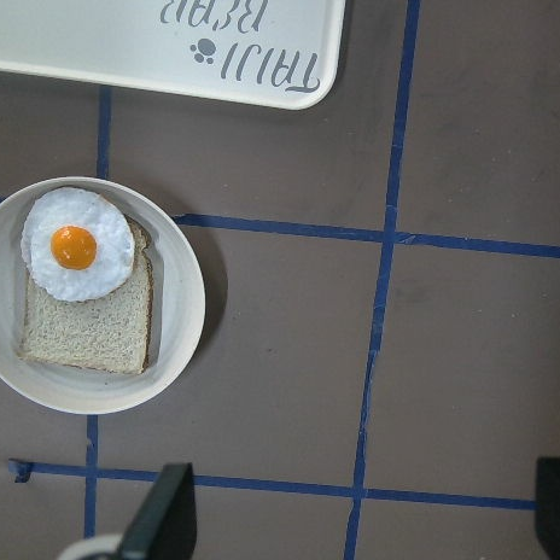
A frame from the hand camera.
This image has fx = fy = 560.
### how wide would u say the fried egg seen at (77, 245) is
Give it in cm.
About 9.0 cm.

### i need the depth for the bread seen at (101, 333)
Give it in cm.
It's about 47.1 cm away.

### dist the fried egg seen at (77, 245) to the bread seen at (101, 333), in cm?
~7.8 cm

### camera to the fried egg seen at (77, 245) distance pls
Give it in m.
The depth is 0.446 m.

